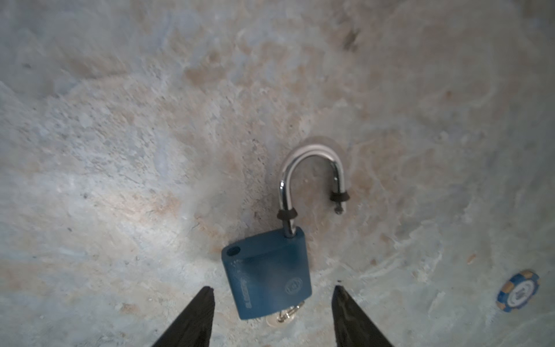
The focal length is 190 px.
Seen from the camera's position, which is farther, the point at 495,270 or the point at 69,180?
the point at 495,270

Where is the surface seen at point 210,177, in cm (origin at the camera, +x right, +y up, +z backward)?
(-2.8, 0.5, -9.7)

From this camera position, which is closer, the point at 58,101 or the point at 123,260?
the point at 58,101

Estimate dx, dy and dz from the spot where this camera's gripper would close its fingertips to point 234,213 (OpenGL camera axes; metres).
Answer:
(-0.017, 0.037, -0.011)

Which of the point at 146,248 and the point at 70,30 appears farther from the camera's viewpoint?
the point at 146,248

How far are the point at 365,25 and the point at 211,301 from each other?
0.137m

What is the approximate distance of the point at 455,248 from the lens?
145 mm

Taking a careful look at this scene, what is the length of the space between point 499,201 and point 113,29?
9.50 inches

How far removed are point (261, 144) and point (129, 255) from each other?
8.7 centimetres

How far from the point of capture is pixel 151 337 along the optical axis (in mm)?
119

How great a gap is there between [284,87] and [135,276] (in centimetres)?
11.9

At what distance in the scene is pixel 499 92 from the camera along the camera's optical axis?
4.43 inches

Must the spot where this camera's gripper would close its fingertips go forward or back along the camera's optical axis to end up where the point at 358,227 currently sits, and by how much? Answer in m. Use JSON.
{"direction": "forward", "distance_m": 0.029}

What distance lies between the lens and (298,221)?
114mm

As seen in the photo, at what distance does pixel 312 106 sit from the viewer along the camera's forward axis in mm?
96

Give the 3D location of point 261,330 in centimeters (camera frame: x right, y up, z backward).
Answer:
(-0.4, -9.1, -13.4)

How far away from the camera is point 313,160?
104mm

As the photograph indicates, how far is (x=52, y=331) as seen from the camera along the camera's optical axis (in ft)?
0.347

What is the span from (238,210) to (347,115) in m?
0.074

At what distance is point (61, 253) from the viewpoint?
0.311ft

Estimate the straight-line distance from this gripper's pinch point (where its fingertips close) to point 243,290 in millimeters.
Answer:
13

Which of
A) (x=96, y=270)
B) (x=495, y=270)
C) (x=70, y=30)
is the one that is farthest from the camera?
(x=495, y=270)

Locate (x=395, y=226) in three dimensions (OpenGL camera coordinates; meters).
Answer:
(0.084, -0.024, -0.128)

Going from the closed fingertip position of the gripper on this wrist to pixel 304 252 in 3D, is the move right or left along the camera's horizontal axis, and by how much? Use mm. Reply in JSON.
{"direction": "right", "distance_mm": 21}

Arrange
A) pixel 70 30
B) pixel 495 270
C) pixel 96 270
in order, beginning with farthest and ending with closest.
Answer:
pixel 495 270 → pixel 96 270 → pixel 70 30

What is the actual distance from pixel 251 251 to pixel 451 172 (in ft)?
0.437

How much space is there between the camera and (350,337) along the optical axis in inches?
2.76
